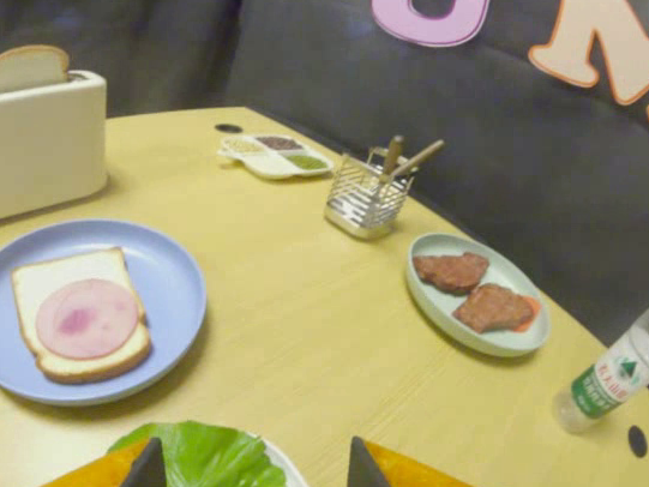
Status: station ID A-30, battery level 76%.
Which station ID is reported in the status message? A-30
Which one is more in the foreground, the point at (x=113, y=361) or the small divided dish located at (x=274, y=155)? point at (x=113, y=361)
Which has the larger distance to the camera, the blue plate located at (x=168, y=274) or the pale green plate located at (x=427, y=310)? pale green plate
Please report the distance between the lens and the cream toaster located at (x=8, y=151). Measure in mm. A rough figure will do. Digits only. 298
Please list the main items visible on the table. Toaster, plates of food, divided dish, wire basket with utensils, bottle, leafy greens
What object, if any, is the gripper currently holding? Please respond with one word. Nothing
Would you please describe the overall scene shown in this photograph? A light wooden table is set with food and kitchen items, including a slice of bread topped with round pink meat on a blue plate and two brown pieces of meat on a pale green dish. A cream toaster, a divided dish, a wire basket holding utensils and a clear bottle are also on the table. Dark fabric with large colourful letters hangs behind it, and the gripper's tips appear at the bottom edge near some leafy greens.
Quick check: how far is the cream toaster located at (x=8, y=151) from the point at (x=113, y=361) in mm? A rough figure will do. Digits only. 280
